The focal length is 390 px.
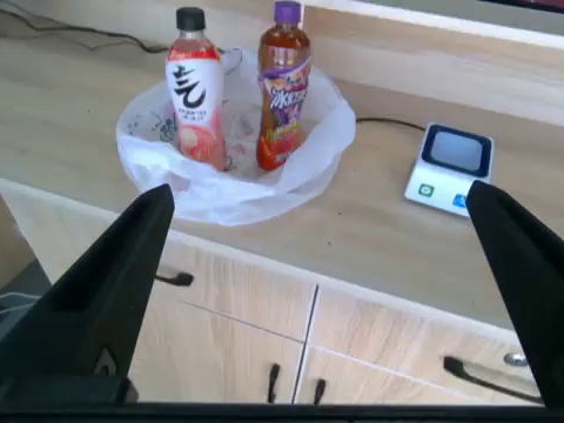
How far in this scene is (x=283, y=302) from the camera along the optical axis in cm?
48.1

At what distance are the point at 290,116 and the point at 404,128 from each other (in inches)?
9.67

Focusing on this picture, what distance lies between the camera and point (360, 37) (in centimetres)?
70.5

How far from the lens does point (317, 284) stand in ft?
1.407

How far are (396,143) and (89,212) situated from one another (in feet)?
1.478

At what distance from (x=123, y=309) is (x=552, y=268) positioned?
0.325 ft

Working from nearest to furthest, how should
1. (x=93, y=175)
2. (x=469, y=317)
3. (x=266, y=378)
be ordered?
1. (x=469, y=317)
2. (x=93, y=175)
3. (x=266, y=378)

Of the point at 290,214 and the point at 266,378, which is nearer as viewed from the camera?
the point at 290,214

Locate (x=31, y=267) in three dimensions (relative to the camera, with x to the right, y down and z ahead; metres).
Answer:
(-0.982, 0.219, 1.527)

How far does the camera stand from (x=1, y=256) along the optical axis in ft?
4.690

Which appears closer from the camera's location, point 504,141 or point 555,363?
point 555,363

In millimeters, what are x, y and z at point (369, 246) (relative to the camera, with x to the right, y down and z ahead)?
(105, 42, 456)

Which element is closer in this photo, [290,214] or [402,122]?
[290,214]

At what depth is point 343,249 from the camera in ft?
1.481

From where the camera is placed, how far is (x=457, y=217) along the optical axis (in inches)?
19.62

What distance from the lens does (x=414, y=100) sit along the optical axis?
72.7 centimetres

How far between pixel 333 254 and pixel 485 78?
1.613ft

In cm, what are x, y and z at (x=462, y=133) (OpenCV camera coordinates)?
(25.2, -10.9, 52.5)

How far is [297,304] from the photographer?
47.4 cm

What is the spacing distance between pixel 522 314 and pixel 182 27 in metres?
0.403

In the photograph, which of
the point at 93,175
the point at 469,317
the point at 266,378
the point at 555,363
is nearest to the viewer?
the point at 555,363

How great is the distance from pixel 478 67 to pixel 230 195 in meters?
0.540

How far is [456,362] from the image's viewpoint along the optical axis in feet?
1.442
